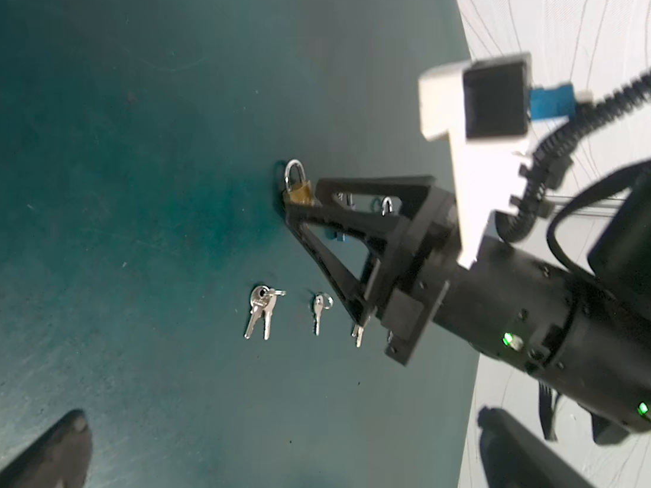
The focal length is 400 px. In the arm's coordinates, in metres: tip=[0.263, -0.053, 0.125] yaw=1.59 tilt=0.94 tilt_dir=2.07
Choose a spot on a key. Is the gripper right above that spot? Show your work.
Key: pixel (323, 302)
Going straight down, the gripper lands at: (60, 322)
Error right in the picture: about 0.198 m
Error up in the picture: about -0.040 m, after correcting for the viewing angle (in raw pixels, the point is above the landing spot)
Picture right, in the arm's axes = (cos(yaw), sin(yaw)) = (cos(1.59), sin(1.59)) = (-0.019, 1.000)
Picture up, in the arm's axes = (-sin(yaw), cos(yaw)) = (-1.000, -0.019)
Move = error right * picture right + error up * picture up = 0.198 * (-0.019, 1.000) + (-0.040) * (-1.000, -0.019) = (0.036, 0.199) m
New position = tip + move = (0.263, -0.053) + (0.036, 0.199) = (0.299, 0.146) m
Distance to move = sqrt(0.036^2 + 0.199^2) = 0.202 m
Lined up (within 0.02 m)? 0.202 >= 0.02, so no
